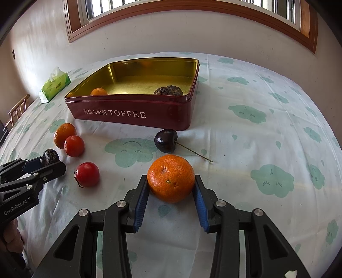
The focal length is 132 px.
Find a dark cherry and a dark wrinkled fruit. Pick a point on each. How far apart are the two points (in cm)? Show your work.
Dark cherry: pixel (166, 140), depth ≈ 14.1 cm
Dark wrinkled fruit: pixel (171, 90), depth ≈ 19.4 cm
Difference in the image plane ≈ 8.1 cm
Depth difference = 19.4 − 14.1 = 5.3 cm
Distance = √(difference in the image plane² + depth difference²) = √(8.1² + 5.3²) = 9.7 cm
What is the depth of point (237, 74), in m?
0.305
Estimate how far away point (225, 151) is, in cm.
14.9
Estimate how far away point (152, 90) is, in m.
0.247
